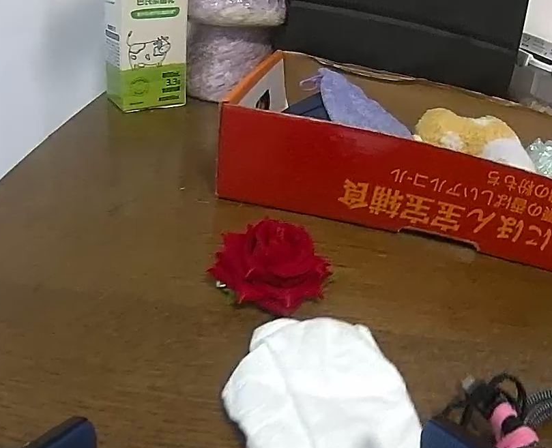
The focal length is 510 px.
In this image, the depth of the spot at pixel [410, 339] is roughly 25.6 centimetres.
Comparing the spot at pixel [6, 249] with the spot at pixel [397, 7], the nearer to the camera is the spot at pixel [6, 249].
The camera is separated from the spot at pixel [267, 112] by 32.2 centimetres.
